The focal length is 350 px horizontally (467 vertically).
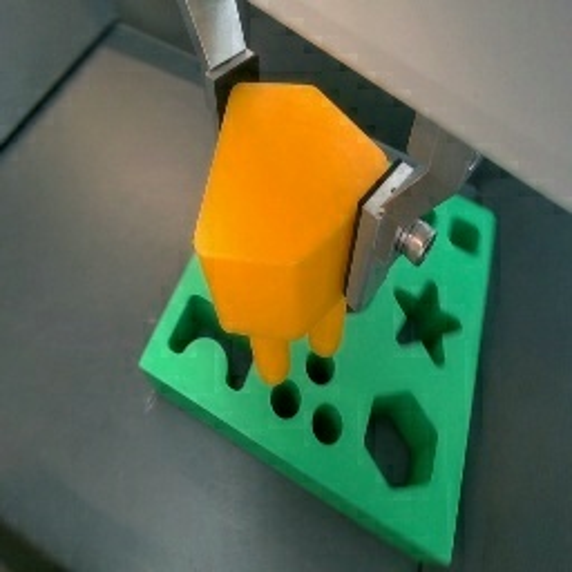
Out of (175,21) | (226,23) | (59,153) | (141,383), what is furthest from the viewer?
(175,21)

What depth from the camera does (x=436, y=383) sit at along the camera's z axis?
25.8 cm

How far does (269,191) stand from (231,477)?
21.3cm

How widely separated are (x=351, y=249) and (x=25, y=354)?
12.08 inches

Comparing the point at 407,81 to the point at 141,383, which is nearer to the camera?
the point at 407,81

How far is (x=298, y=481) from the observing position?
265mm

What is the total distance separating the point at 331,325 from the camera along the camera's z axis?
164 mm

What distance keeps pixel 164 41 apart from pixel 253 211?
17.42 inches

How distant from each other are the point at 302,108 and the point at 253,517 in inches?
8.93

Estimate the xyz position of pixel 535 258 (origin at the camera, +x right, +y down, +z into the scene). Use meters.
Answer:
(0.226, -0.019, 0.305)

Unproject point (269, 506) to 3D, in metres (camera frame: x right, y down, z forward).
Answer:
(-0.008, 0.127, 0.266)

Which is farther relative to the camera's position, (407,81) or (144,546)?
(144,546)

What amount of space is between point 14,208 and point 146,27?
245mm

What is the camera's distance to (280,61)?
41.2 cm

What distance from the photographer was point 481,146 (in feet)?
0.225

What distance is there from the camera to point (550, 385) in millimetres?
251

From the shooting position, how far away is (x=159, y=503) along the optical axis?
0.862 feet

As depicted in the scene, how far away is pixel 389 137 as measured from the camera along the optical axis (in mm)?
407

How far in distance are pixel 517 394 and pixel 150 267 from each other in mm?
323

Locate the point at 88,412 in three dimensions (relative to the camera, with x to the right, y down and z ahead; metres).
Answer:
(-0.157, 0.078, 0.284)

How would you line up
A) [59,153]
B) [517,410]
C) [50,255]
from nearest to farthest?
[517,410]
[50,255]
[59,153]

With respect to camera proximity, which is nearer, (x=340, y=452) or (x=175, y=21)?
(x=340, y=452)

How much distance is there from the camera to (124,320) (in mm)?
315
